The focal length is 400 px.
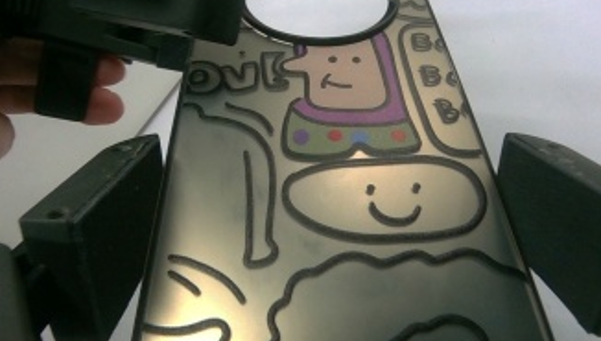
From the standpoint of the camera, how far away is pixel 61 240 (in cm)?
6.2

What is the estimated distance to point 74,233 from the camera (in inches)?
2.45

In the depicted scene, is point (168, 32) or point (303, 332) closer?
point (303, 332)

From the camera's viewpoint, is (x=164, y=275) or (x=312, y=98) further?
(x=312, y=98)

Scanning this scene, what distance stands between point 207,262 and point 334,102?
4.7cm

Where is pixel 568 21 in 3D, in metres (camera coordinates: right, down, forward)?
(0.132, -0.074, 0.194)

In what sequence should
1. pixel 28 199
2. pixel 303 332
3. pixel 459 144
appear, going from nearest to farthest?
pixel 303 332 < pixel 459 144 < pixel 28 199

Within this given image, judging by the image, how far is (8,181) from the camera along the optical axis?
288 mm

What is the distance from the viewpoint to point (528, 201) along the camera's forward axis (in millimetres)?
82

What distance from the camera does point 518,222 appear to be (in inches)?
3.33

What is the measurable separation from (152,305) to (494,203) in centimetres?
7.0

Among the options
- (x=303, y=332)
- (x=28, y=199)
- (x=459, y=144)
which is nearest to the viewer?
(x=303, y=332)

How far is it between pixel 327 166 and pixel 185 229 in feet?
0.104

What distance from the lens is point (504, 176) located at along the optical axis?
8.9 cm

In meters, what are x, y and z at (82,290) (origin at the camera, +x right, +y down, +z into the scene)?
(-0.036, 0.020, 0.066)

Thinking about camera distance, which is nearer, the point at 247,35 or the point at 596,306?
the point at 596,306

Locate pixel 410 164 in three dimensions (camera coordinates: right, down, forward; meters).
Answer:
(0.024, -0.001, 0.087)

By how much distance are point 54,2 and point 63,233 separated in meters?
0.117

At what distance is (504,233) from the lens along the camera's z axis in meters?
0.079

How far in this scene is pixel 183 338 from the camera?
6.9 cm

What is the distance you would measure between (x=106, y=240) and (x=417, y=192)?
6.0 centimetres

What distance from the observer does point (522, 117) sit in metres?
0.179
